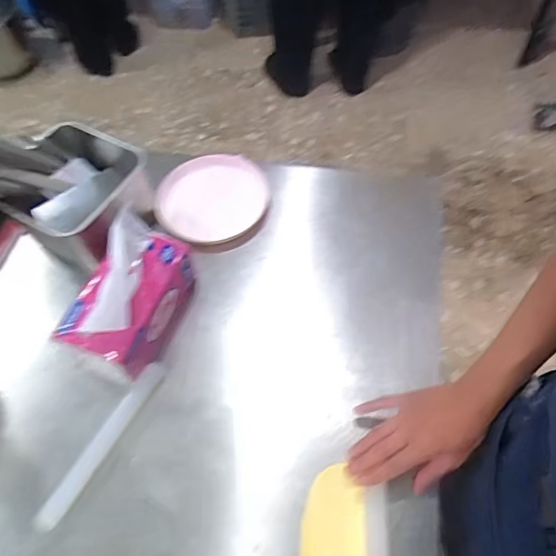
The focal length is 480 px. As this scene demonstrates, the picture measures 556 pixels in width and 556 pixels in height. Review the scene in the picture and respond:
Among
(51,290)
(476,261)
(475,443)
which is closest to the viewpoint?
(475,443)

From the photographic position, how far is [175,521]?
21.99 inches

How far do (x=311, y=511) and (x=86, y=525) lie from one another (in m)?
0.260

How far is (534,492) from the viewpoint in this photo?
0.392 meters

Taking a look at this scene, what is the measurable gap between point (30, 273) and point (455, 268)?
1258 mm

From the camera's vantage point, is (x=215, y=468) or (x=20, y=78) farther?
(x=20, y=78)

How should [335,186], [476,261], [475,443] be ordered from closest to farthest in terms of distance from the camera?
[475,443] → [335,186] → [476,261]

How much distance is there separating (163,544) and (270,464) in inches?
5.81

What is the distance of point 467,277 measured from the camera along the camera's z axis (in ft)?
5.081

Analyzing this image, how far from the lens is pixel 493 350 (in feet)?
1.631

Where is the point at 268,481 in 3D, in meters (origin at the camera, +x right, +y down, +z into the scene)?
(-0.011, 0.242, 0.576)

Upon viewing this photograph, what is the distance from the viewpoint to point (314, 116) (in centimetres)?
192.5

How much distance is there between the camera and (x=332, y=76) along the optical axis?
2174 millimetres

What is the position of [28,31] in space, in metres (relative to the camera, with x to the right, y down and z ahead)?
(-1.080, -1.069, 2.095)

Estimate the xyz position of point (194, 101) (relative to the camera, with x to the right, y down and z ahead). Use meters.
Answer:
(-0.348, -0.734, 2.008)

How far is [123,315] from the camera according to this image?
23.62 inches

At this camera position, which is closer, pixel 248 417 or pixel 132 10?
pixel 248 417

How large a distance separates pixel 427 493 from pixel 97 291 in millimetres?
468

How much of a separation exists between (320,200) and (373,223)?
9.6 cm

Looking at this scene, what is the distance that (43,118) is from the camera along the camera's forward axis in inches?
79.10

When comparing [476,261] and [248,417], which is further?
[476,261]

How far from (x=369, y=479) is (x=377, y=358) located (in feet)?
0.546

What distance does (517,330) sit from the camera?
477 mm
